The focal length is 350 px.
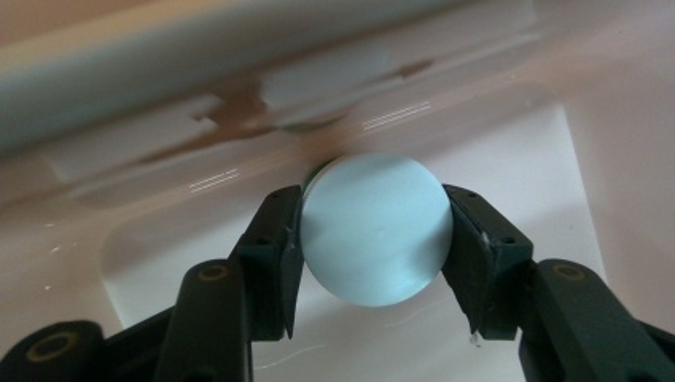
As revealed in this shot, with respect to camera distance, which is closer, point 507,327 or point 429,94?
point 507,327

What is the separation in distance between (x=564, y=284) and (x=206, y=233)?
0.391 ft

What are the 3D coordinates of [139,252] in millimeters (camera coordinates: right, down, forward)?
(-78, 24, 134)

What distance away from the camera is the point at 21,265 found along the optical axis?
0.423 ft

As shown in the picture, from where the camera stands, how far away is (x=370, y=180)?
0.09m

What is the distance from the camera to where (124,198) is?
130mm

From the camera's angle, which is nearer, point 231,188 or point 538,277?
point 538,277

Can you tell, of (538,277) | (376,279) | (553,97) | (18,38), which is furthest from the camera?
(553,97)

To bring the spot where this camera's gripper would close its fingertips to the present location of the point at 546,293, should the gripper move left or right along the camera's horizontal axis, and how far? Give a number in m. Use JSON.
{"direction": "right", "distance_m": 0.029}

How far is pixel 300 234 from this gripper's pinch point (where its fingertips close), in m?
0.03

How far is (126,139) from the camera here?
126 mm

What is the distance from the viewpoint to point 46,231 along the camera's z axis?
0.421ft

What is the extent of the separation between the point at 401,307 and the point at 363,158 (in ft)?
0.29

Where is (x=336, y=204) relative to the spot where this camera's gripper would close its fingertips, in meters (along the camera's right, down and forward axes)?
(-0.010, -0.004, -0.025)

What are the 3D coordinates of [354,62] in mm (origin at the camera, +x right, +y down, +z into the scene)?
(6, -48, 129)

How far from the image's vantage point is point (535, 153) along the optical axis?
15.0 cm

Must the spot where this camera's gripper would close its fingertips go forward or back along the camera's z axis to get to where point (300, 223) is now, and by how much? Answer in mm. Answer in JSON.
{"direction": "back", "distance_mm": 23}

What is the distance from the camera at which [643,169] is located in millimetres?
130

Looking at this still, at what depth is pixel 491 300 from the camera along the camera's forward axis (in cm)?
7.4

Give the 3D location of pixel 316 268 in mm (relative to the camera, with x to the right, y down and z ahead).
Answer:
(-6, 20, 90)

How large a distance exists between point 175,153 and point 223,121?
22mm

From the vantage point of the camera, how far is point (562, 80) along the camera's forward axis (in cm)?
14.4

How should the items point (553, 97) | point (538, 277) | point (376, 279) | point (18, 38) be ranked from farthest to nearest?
point (553, 97)
point (18, 38)
point (376, 279)
point (538, 277)

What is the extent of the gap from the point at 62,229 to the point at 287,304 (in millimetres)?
105

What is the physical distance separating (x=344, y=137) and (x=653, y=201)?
4.74 inches

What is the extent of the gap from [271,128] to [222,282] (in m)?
0.08
